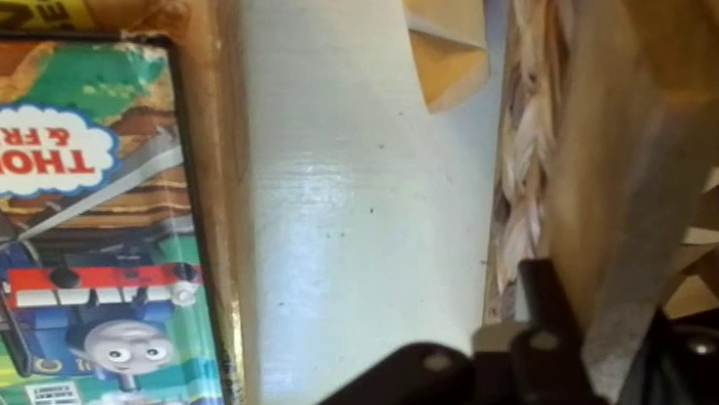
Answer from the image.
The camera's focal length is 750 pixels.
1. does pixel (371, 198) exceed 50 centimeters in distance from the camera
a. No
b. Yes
a. No
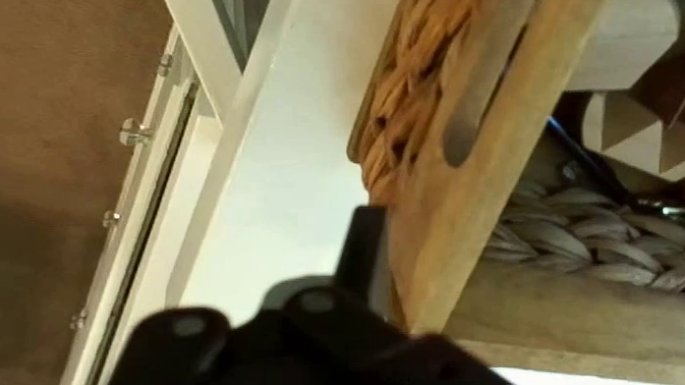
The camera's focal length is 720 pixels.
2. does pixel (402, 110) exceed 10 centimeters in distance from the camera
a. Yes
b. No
a. Yes
